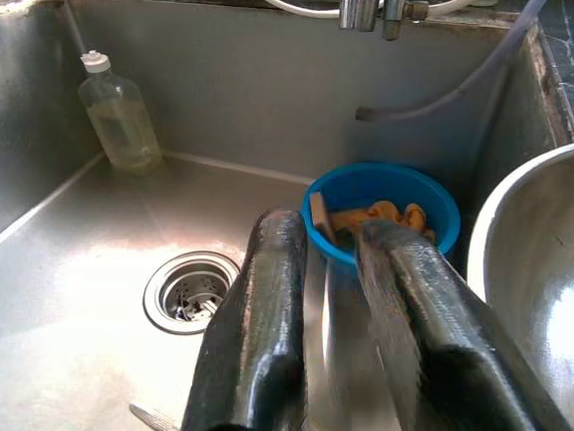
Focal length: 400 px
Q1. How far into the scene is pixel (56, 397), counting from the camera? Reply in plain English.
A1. It's about 0.346 m away.

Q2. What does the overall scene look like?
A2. The camera looks down into a metal sink, with two dark gripper fingers reaching in from the bottom. A clear bottle with a white cap stands in the back left corner, and a round blue container holding some orange-brown items sits in the sink. There is a drain on the left, and part of a large metal bowl shows at the right edge.

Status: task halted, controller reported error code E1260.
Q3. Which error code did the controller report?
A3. E1260

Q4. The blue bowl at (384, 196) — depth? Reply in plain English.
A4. Roughly 0.472 m from the viewpoint.

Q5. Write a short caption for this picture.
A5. A gripper reaches into a metal sink holding a clear bottle and a round blue container.

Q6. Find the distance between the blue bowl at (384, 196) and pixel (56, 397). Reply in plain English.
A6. It's about 0.385 m.

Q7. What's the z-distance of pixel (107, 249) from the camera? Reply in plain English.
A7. About 0.467 m from the camera.

